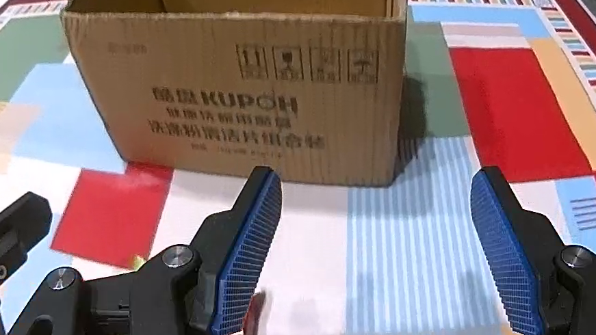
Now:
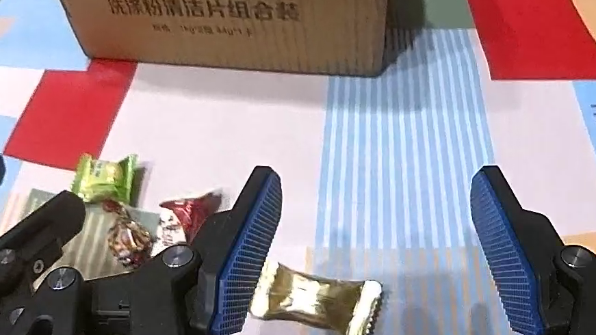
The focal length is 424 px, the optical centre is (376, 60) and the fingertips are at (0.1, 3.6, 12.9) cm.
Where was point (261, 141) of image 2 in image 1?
[293, 244]
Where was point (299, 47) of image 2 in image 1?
[323, 167]
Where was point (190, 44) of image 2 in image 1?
[225, 160]
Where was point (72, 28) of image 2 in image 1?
[109, 135]
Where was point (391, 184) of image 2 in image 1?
[404, 279]
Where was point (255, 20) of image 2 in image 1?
[286, 147]
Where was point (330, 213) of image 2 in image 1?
[356, 304]
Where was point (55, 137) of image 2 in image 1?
[100, 235]
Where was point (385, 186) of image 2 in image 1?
[399, 280]
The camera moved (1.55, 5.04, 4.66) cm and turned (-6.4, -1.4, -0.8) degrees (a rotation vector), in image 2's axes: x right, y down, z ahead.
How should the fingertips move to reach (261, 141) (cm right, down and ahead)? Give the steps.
Match in image 1: (293, 244)
Lens distortion: too large to triangulate
Depth ≈ 23.7 cm
Right of the camera ≈ -6.7 cm
Down from the camera ≈ 4.7 cm
Offset = (right, down, depth) - fingertips = (-6.7, 4.7, 23.7) - (0.1, 3.6, 12.9) = (-6.8, 1.1, 10.8) cm
Between the fingers? no
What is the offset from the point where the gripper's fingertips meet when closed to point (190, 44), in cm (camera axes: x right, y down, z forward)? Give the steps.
Match in image 1: (225, 160)
Lens distortion: too large to triangulate
Depth ≈ 25.7 cm
Right of the camera ≈ -12.1 cm
Down from the camera ≈ -1.1 cm
Offset = (right, down, depth) - fingertips = (-12.1, -1.1, 25.7) - (0.1, 3.6, 12.9) = (-12.2, -4.7, 12.8) cm
Between the fingers? no
